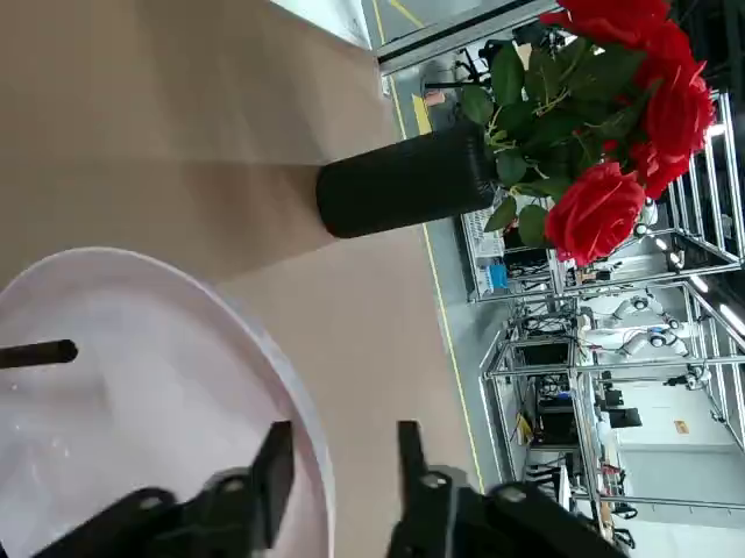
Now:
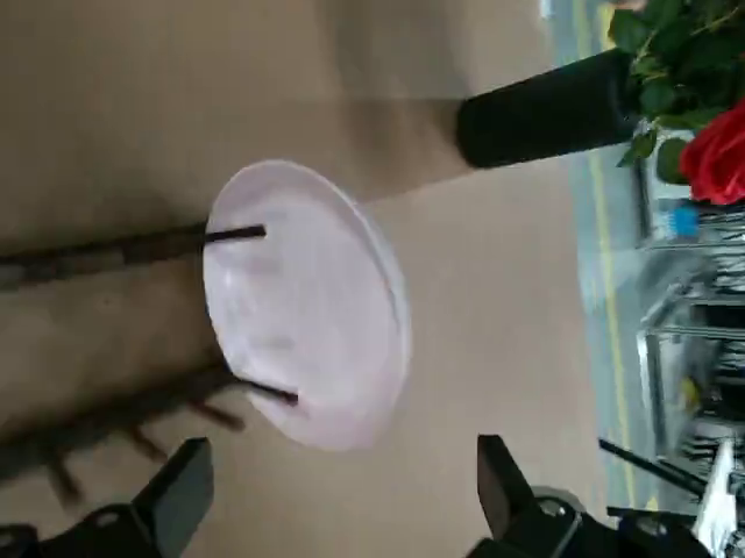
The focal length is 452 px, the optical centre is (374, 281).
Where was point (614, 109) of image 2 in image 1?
[474, 178]
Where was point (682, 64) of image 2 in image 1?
[527, 138]
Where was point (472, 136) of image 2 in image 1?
[334, 203]
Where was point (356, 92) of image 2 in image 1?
[204, 152]
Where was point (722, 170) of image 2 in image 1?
[581, 234]
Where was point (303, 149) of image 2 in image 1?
[136, 219]
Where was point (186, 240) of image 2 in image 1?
out of view
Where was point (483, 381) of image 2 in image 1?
[370, 471]
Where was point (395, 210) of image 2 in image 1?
[258, 289]
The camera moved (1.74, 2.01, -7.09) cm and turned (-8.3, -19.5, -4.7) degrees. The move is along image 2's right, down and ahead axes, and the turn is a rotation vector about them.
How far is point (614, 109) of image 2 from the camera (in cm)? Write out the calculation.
Match in image 1: (474, 178)
Lens distortion: small
Without the rotation = (474, 178) rotated by (8.3, 19.5, 4.7) degrees = (680, 101)
Shift in x = 680 − 614 = 66 px
Pixels from centre = 680 − 374 = 306 px
Depth = (focal length × move right − pixels from centre × move ahead) ÷ shift = (452 × 1.74 − 306 × (-7.09)) ÷ 66 = (786.48 − (-2169.54)) ÷ 66 = 2956.02 ÷ 66 = 44.8 cm
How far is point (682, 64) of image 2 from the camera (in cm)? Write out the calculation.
Match in image 1: (527, 138)
Lens distortion: small
Without the rotation = (527, 138) rotated by (8.3, 19.5, 4.7) degrees = (768, 45)
Shift in x = 768 − 682 = 86 px
Pixels from centre = 768 − 374 = 394 px
Depth = (focal length × move right − pixels from centre × move ahead) ÷ shift = (452 × 1.74 − 394 × (-7.09)) ÷ 86 = (786.48 − (-2793.46)) ÷ 86 = 3579.94 ÷ 86 = 41.6 cm
